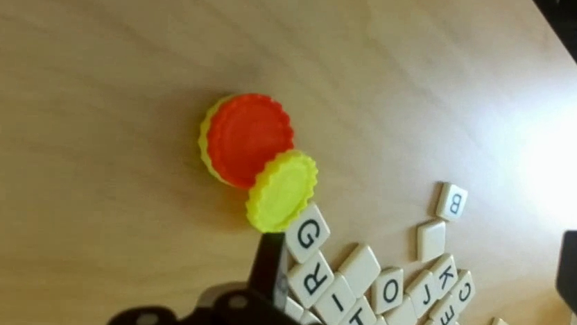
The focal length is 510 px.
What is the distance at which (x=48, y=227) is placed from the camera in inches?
5.67

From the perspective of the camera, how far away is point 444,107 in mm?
249

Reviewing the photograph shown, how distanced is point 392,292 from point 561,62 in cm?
19.9

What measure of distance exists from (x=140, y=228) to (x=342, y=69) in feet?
0.32

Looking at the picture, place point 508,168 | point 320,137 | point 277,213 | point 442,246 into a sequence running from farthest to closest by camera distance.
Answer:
point 508,168 > point 442,246 > point 320,137 > point 277,213

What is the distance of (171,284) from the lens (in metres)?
0.17

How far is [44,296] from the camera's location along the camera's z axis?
145 millimetres

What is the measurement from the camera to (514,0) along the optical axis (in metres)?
0.28

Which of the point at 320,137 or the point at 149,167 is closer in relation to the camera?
the point at 149,167

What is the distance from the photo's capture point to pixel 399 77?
0.23 metres

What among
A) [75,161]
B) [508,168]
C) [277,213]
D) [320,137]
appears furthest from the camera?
[508,168]

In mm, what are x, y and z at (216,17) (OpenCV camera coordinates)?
(-23, -46, 168)

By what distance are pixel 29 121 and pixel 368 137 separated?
129mm

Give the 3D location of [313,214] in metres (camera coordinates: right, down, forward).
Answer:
(0.010, 0.021, 0.199)

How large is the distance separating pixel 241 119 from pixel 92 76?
44mm

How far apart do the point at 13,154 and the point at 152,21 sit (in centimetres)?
5.3

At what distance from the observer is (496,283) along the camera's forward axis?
30.3cm

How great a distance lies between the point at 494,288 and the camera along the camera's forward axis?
0.993 ft

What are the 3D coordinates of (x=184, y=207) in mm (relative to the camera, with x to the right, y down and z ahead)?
(-33, 15, 168)

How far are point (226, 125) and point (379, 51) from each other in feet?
0.29

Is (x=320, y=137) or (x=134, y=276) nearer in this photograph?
(x=134, y=276)

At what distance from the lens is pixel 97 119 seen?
0.15 meters

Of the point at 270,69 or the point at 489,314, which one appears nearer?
the point at 270,69
